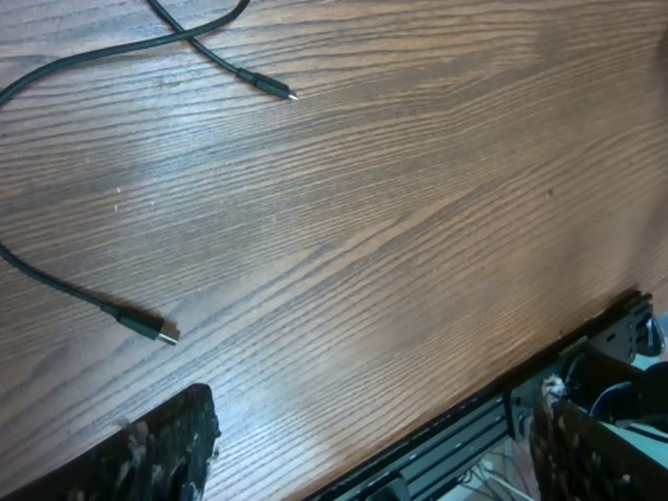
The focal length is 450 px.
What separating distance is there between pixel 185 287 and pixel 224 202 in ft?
0.205

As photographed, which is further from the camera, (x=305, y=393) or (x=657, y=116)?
(x=657, y=116)

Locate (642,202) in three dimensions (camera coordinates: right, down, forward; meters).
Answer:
(0.366, -0.057, 0.501)

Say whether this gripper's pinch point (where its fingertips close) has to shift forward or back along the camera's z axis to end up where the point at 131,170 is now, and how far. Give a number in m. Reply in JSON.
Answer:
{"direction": "forward", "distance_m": 0.192}

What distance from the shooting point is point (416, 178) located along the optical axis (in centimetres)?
36.9

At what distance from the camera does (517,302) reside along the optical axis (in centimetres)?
44.5

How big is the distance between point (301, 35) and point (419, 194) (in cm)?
15.0

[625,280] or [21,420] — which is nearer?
[21,420]

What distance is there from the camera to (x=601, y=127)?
44.7 cm

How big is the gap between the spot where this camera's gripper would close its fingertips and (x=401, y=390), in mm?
330

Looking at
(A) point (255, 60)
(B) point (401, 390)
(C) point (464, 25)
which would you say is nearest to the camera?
(A) point (255, 60)

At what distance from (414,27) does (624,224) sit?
346 millimetres

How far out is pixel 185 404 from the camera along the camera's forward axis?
0.285ft

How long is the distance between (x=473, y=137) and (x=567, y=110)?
0.394ft

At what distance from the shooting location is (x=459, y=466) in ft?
1.410

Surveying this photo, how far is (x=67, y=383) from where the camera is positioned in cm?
29.7

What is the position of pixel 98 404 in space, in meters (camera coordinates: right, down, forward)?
(-0.151, 0.099, 0.307)

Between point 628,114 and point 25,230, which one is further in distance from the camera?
point 628,114

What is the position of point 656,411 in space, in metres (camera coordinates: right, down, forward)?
(0.271, 0.136, 0.351)

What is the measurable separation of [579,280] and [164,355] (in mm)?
422

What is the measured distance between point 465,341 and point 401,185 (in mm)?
170

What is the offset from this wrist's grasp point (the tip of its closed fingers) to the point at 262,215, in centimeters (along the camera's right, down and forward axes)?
(-5.8, -5.9, 23.0)

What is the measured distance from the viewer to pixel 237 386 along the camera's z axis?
34.3 cm

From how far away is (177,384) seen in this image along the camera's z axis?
0.325 m

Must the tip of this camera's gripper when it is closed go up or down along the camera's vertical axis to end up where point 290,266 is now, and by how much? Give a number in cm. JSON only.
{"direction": "up", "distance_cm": 2.2}

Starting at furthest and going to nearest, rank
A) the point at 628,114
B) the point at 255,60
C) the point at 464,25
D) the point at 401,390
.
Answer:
the point at 628,114, the point at 401,390, the point at 464,25, the point at 255,60

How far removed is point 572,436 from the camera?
0.241ft
